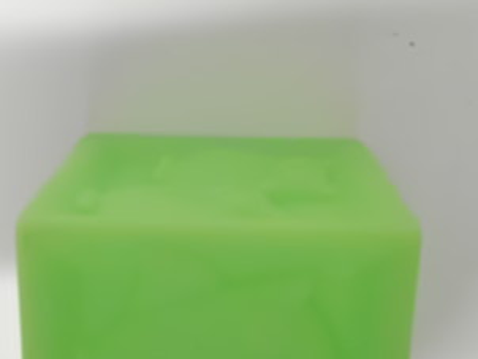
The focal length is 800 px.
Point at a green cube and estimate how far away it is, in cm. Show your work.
Location: (217, 288)
Opposite edges: (23, 348), (408, 356)
Apparent size = √((408 - 23)² + (356 - 348)²) = 385 px
True size ≈ 5.3 cm
Depth = focal length × true size / apparent size = 800 × 5.3 / 385 = 11.0 cm
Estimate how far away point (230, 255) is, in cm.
10.7
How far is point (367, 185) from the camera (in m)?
0.128
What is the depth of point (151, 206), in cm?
11.3
